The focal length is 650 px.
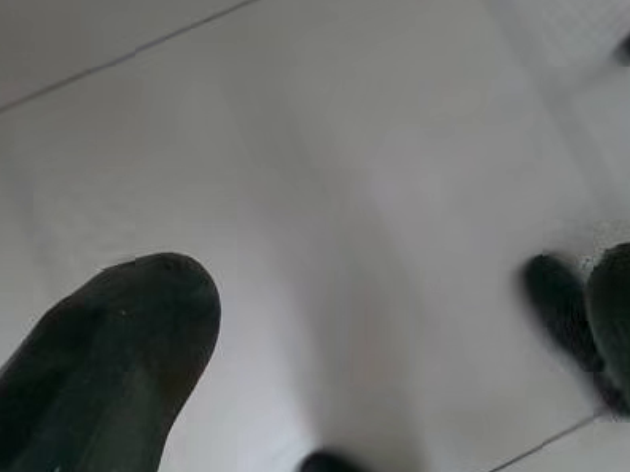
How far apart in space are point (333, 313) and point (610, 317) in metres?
0.579

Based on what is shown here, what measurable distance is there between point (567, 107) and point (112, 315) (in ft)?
2.332

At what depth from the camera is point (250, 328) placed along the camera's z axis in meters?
0.667

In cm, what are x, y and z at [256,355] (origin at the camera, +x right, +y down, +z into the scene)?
(-5.8, 12.1, 66.3)

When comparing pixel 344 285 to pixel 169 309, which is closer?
pixel 169 309

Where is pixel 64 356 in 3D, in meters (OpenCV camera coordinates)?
(-0.025, 0.012, 0.067)

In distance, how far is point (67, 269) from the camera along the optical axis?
0.673m

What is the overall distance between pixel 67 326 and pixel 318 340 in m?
0.601

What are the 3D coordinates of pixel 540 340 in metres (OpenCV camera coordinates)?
(0.234, 0.108, 0.661)

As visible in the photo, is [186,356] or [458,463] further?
[458,463]

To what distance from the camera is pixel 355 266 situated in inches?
26.59

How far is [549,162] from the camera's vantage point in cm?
68.7

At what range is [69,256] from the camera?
676 millimetres

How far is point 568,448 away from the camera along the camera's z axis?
2.113 feet

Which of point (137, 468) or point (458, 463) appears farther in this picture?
point (458, 463)

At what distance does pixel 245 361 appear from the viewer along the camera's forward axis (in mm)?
663

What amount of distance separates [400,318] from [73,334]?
610 millimetres

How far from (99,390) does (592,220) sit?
2.255 ft

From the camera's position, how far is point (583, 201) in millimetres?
679

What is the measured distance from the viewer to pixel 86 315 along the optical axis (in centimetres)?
7.4

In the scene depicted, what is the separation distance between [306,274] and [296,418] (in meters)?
0.147
